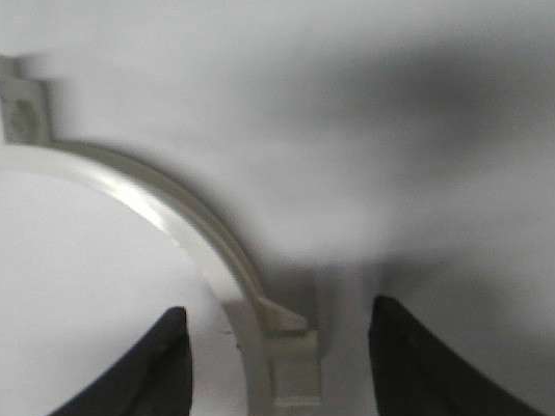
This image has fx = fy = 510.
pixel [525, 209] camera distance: 5.0 in.
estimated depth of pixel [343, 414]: 5.5 in.
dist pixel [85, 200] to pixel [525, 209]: 4.4 in.
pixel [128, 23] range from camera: 5.0 in.
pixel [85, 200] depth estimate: 5.3 in.
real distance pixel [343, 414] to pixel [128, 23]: 4.5 in.
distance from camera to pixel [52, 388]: 5.7 in.
